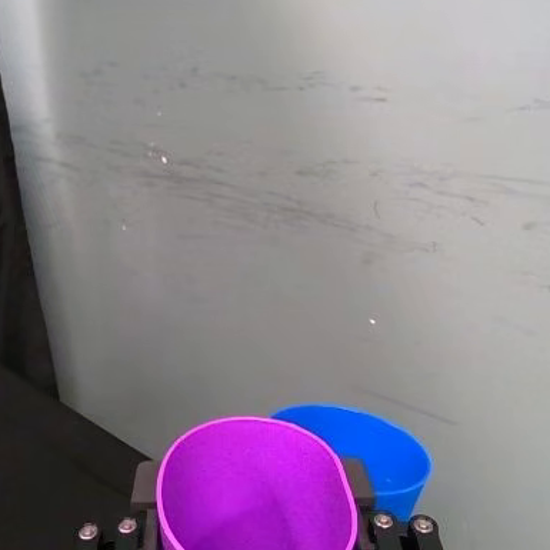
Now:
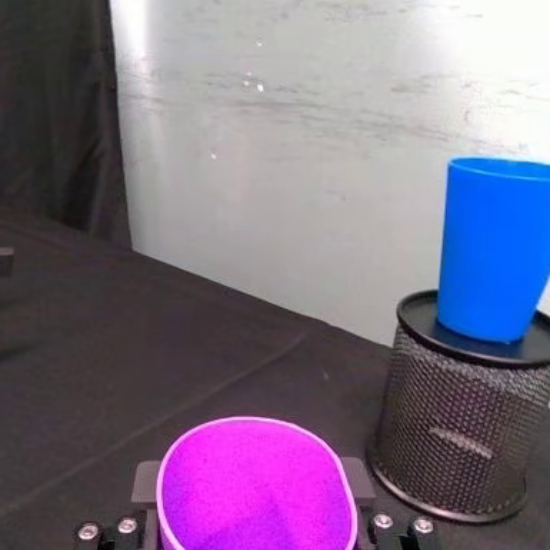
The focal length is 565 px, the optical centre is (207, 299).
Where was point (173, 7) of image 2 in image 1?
[71, 68]
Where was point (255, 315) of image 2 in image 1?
[117, 481]
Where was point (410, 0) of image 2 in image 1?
[308, 77]
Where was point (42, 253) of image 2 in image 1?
out of view
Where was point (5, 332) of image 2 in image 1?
out of view
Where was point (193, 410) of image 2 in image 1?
out of view
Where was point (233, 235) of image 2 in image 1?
[150, 311]
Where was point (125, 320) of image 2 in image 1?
out of view
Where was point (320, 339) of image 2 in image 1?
hidden
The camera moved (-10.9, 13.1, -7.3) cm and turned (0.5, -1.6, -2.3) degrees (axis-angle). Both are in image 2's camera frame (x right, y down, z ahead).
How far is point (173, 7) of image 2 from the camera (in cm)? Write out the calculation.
In image 1: (71, 68)
Lens distortion: small
Without the rotation = (71, 68) rotated by (-0.5, 1.6, 2.3) degrees = (97, 70)
Parallax in x = 97 - 173 = -76 px
Pixels from centre = 97 - 207 = -110 px
Depth = (focal length * move right - pixels from centre * move ahead) / parallax = (565 * (-10.9) - (-110) * (-7.3)) / (-76) = (-6158.5 - 803) / (-76) = -6961.5 / (-76) = 91.6 cm
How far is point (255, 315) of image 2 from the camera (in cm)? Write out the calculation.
In image 1: (117, 481)
Lens distortion: small
Without the rotation = (117, 481) rotated by (-0.5, 1.6, 2.3) degrees = (126, 482)
Parallax in y = 482 - 315 = 167 px
Pixels from centre = 482 - 299 = 183 px
Depth = (focal length * move down - pixels from centre * move ahead) / parallax = (565 * 13.1 - 183 * (-7.3)) / 167 = (7401.5 - (-1335.9)) / 167 = 8737.4 / 167 = 52.3 cm
